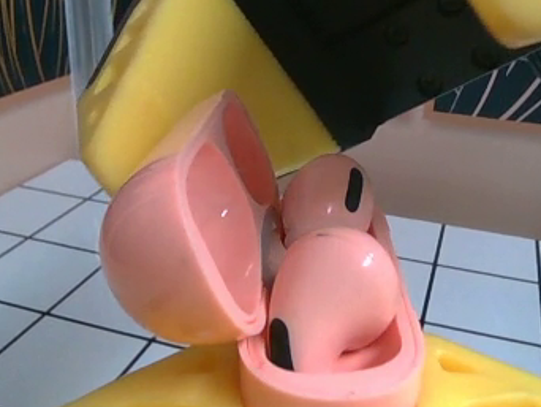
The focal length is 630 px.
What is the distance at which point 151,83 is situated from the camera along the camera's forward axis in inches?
4.44

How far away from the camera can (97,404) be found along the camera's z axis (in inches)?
2.82

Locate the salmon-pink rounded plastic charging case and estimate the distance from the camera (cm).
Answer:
(328, 401), 6.3 cm

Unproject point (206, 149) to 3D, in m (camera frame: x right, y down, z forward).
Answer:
(-0.008, -0.007, 0.079)

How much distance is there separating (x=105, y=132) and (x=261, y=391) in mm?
55

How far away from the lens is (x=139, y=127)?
0.355 feet

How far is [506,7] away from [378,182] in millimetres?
726

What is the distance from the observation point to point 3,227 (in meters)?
0.68

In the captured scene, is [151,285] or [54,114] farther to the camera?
[54,114]

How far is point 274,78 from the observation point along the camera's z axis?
0.14 meters

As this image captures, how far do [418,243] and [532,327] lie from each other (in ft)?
0.52

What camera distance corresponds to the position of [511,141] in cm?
70.0

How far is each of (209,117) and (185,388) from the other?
3.5 cm

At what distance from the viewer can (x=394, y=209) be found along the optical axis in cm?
77.8

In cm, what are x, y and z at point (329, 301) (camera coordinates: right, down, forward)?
(0.7, 1.1, 6.9)

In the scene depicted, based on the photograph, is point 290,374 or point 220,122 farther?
point 220,122

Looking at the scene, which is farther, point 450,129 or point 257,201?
point 450,129

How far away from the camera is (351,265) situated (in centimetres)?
6.9
